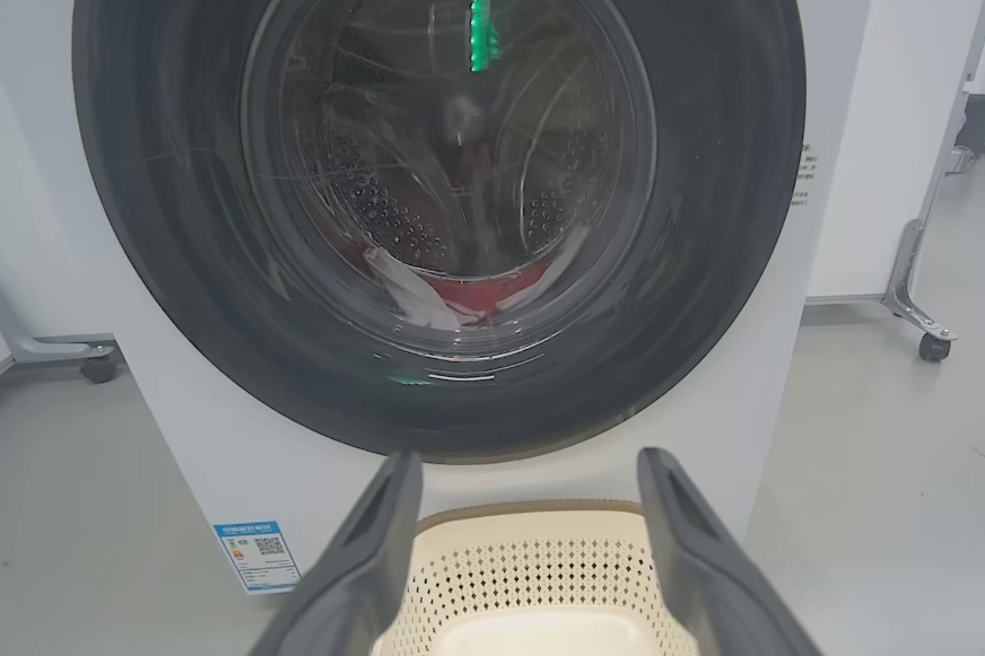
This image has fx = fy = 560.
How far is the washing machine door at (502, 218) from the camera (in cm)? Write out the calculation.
Real size ~ 41.3 cm
Edges: (109, 218), (784, 218)
Size in the image = 784 - 109 = 675 px
Depth = focal length * real size / size in the image = 560 * 41.3 / 675 = 34.3 cm
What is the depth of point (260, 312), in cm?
37.0
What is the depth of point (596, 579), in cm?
51.7
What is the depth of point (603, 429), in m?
0.423
